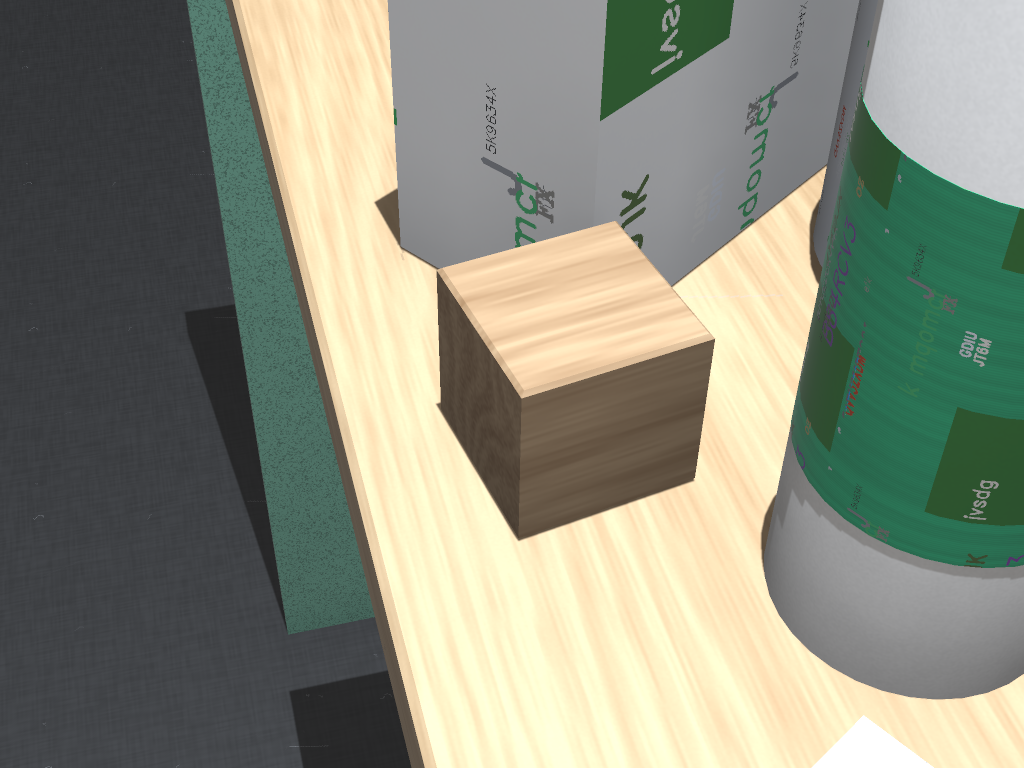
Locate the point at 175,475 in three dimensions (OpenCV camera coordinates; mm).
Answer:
(-285, 78, 1204)

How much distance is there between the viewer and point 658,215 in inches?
13.46

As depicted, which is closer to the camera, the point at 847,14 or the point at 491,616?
the point at 491,616

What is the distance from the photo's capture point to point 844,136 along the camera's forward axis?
0.339 m

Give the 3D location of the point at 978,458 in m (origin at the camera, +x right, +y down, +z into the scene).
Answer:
(0.076, 0.012, 0.231)

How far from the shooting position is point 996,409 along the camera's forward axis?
0.732 ft

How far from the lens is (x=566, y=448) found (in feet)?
0.953

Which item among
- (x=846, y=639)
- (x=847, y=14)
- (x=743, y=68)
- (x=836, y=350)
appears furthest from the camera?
(x=847, y=14)

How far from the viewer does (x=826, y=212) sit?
357mm

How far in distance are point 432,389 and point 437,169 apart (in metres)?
0.055

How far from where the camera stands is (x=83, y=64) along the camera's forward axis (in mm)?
1685

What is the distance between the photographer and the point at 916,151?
0.206m

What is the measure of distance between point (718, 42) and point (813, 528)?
4.74 inches

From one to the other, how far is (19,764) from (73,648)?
10.1 centimetres

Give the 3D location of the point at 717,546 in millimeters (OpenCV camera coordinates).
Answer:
(44, 35, 303)

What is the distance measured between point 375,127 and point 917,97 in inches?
9.48

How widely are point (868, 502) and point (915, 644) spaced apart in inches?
1.36

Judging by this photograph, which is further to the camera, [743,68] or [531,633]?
[743,68]

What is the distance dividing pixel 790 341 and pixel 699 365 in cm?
6.8

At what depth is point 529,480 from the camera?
0.958 ft

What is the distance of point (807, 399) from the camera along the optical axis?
10.15 inches

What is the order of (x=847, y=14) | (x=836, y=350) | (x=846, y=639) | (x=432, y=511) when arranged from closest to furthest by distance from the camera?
(x=836, y=350)
(x=846, y=639)
(x=432, y=511)
(x=847, y=14)

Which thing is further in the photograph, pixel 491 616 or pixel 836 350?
pixel 491 616
